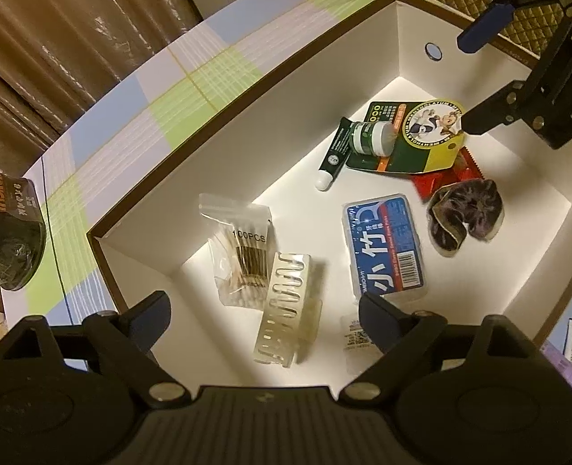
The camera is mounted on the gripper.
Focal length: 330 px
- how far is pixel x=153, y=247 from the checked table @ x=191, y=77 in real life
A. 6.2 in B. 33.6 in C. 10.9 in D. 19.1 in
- C
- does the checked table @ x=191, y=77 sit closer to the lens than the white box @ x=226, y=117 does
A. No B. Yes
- A
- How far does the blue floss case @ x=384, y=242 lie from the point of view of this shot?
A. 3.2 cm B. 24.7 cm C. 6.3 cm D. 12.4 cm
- B
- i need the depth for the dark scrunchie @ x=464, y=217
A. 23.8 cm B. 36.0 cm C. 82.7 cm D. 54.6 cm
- A
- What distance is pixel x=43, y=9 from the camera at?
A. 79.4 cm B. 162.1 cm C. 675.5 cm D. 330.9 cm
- A
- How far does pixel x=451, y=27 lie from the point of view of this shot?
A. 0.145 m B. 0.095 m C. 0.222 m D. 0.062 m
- C
